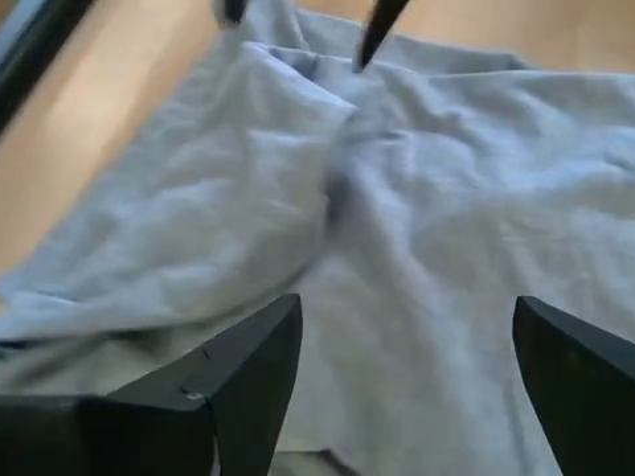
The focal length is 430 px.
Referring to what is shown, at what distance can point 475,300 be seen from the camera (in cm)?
18.0

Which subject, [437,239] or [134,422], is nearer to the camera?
[134,422]

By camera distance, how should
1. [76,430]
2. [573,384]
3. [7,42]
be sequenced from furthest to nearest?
[7,42]
[573,384]
[76,430]

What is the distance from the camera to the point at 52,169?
11.63 inches

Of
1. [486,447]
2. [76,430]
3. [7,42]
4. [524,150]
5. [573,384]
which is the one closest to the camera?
[76,430]

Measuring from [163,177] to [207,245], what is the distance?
61 mm

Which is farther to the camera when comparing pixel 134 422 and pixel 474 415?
pixel 474 415

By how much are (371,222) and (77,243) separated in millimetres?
175

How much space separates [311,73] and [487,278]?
161 millimetres

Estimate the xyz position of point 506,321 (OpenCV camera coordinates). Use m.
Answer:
(0.079, 0.035, 0.172)

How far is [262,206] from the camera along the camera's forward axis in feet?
0.764

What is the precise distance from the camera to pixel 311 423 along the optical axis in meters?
0.177

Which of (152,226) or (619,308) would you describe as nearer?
(619,308)

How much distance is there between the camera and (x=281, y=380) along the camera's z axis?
0.090 metres

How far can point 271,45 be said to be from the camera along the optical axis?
0.938ft

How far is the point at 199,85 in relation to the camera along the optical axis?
29.3cm

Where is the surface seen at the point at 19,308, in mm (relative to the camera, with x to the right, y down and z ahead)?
(-159, 38, 242)

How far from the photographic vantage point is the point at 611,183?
0.186 m

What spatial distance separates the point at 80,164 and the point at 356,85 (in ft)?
0.608

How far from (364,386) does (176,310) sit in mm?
100

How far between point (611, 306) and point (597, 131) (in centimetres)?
9.0

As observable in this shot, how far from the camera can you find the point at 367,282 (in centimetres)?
19.7

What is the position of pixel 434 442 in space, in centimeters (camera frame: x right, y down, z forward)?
(4.6, 8.0, 16.3)
